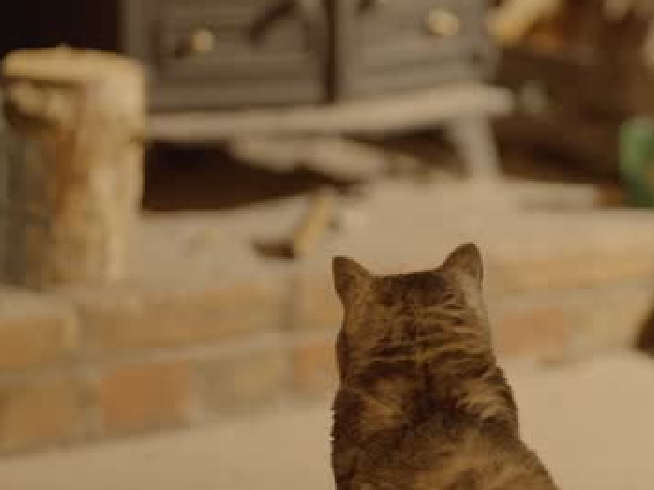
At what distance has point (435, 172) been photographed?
3990 mm

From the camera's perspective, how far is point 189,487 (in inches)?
119

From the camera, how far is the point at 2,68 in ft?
10.7

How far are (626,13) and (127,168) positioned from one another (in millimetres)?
1088

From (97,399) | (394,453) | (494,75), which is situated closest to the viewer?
(394,453)

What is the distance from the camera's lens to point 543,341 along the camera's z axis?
354 centimetres

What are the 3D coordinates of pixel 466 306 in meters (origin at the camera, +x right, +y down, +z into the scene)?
(0.12, 0.05, 2.06)

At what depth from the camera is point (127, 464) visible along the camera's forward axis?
3.11m

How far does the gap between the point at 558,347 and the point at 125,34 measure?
81cm

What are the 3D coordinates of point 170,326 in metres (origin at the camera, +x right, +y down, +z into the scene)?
(-0.22, 0.11, 3.23)

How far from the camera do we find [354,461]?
204 cm

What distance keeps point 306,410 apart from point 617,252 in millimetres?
583

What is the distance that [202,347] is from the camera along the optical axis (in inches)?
129

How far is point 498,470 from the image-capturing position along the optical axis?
6.43ft

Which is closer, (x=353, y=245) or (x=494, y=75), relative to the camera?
(x=353, y=245)

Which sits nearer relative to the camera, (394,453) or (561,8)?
(394,453)

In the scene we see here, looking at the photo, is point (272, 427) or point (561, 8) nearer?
point (272, 427)

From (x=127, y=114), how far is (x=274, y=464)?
1.75ft

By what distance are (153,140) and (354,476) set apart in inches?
61.7

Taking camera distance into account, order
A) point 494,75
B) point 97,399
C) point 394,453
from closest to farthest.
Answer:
1. point 394,453
2. point 97,399
3. point 494,75

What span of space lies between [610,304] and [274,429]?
2.09 feet

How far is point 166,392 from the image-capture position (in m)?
3.24

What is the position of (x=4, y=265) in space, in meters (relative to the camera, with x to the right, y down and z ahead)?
(-0.45, 0.03, 3.26)
